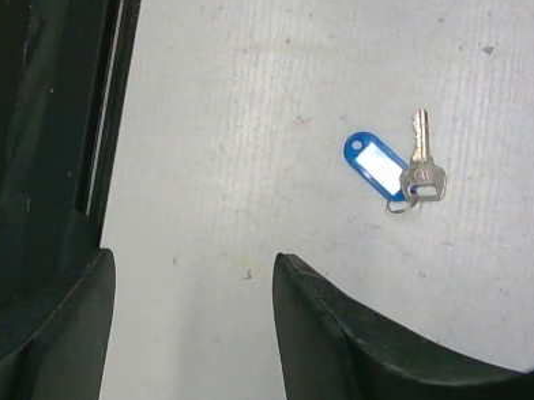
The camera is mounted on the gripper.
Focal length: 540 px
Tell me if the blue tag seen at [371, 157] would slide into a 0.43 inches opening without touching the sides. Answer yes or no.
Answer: no
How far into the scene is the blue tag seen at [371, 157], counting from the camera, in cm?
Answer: Roughly 31.5 centimeters from the viewpoint.
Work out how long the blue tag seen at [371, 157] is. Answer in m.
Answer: About 0.040 meters, I think.
